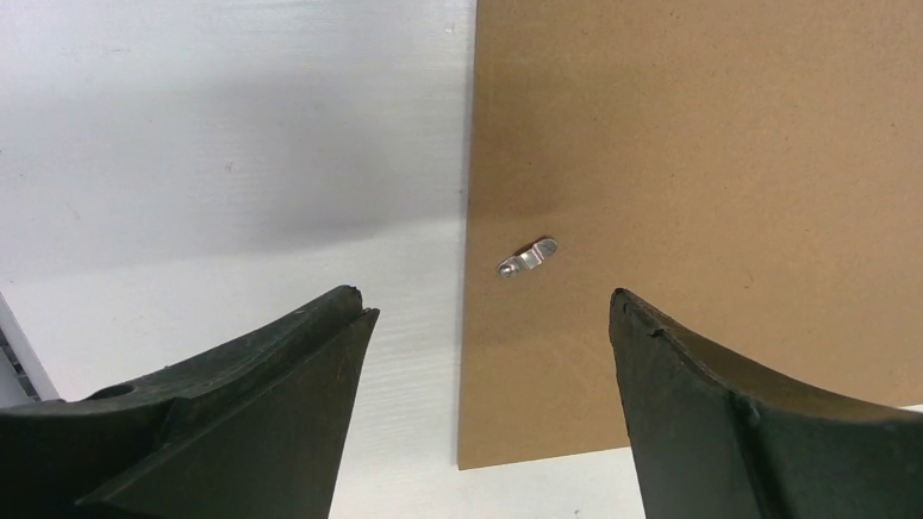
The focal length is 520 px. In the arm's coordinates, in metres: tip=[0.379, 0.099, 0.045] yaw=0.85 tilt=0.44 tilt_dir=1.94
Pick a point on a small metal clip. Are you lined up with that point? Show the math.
Small metal clip: pixel (528, 260)
Going straight down, the gripper lands at: (466, 241)
Gap right in the picture ≈ 0.021 m
Gap up in the picture ≈ -0.009 m
Picture right, in the arm's axes = (cos(yaw), sin(yaw)) = (cos(0.85), sin(0.85)) = (0.660, 0.751)
Picture up, in the arm's axes = (-sin(yaw), cos(yaw)) = (-0.751, 0.660)
Move = gap right × picture right + gap up × picture up = 0.021 × (0.660, 0.751) + (-0.009) × (-0.751, 0.660) = (0.021, 0.010) m
Target = tip + move = (0.379, 0.099) + (0.021, 0.010) = (0.400, 0.109) m
Distance to move = √(0.021² + 0.010²) = 0.023 m
Lined up (within 0.02 m)? 0.023 ≥ 0.02, so no
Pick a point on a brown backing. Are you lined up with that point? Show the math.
Brown backing: pixel (741, 101)
Going straight down, the gripper lands at: (466, 241)
Gap right in the picture ≈ 0.096 m
Gap up in the picture ≈ 0.044 m
Picture right, in the arm's axes = (cos(yaw), sin(yaw)) = (cos(0.85), sin(0.85)) = (0.660, 0.751)
Picture up, in the arm's axes = (-sin(yaw), cos(yaw)) = (-0.751, 0.660)
Move = gap right × picture right + gap up × picture up = 0.096 × (0.660, 0.751) + 0.044 × (-0.751, 0.660) = (0.030, 0.101) m
Target = tip + move = (0.379, 0.099) + (0.030, 0.101) = (0.409, 0.200) m
Distance to move = √(0.030² + 0.101²) = 0.105 m
Lined up (within 0.02 m)? 0.105 ≥ 0.02, so no
